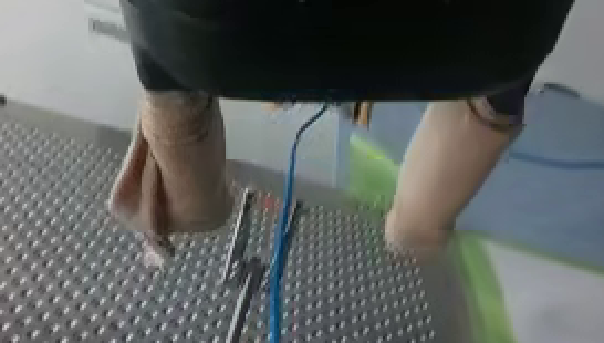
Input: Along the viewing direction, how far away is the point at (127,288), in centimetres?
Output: I'd estimate 53.2 cm.
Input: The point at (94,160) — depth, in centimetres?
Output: I'd estimate 70.3 cm.
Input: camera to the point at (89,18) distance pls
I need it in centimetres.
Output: Approximately 115.4 cm.
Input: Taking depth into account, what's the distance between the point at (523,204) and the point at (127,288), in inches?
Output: About 22.6 in.
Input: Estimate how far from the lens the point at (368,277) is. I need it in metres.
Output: It's about 0.646 m away.
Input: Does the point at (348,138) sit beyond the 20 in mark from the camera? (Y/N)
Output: Y
